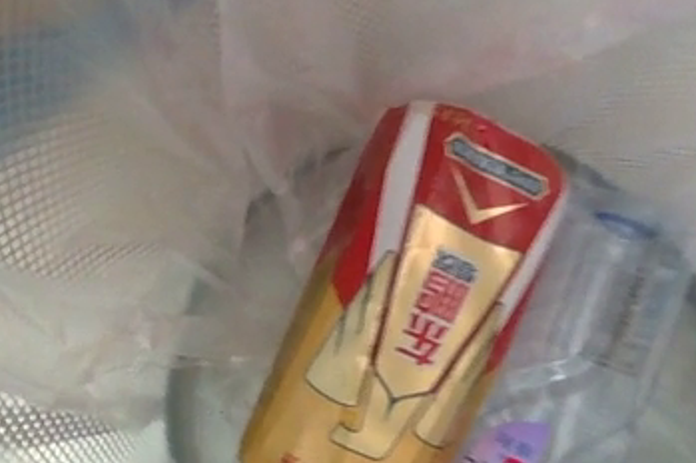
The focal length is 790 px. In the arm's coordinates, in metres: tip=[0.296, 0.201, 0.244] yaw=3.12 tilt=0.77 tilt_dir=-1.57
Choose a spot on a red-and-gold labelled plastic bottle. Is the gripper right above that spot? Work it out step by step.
Red-and-gold labelled plastic bottle: pixel (403, 332)
Spot straight below the gripper: (354, 411)
Offset right in the image ≈ 0.016 m
Offset up in the image ≈ 0.022 m
Image right, in the arm's axes = (cos(yaw), sin(yaw)) = (cos(3.12), sin(3.12)) = (-1.000, 0.022)
Image up, in the arm's axes = (-sin(yaw), cos(yaw)) = (-0.022, -1.000)
Move = offset right × image right + offset up × image up = 0.016 × (-1.000, 0.022) + 0.022 × (-0.022, -1.000) = (-0.016, -0.022) m
New position = tip + move = (0.296, 0.201) + (-0.016, -0.022) = (0.280, 0.179) m
Length of the move = √((-0.016)² + (-0.022)²) = 0.027 m
Lined up (within 0.02 m)? 0.027 ≥ 0.02, so no
